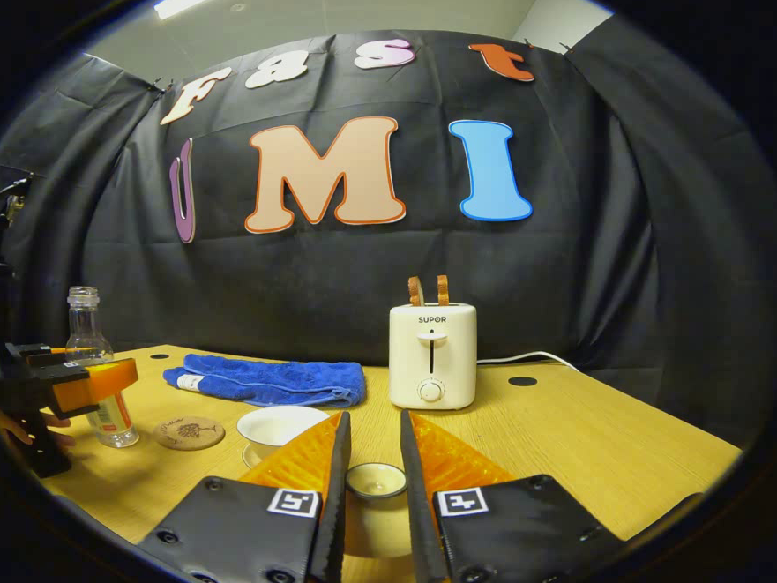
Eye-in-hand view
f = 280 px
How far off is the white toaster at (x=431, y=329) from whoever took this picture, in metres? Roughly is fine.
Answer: around 0.37 metres
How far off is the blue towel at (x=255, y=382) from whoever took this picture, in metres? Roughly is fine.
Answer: around 0.44 metres
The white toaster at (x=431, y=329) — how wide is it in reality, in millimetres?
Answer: around 125 millimetres
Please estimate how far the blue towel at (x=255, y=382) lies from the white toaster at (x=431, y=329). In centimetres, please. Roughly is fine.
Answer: around 32 centimetres
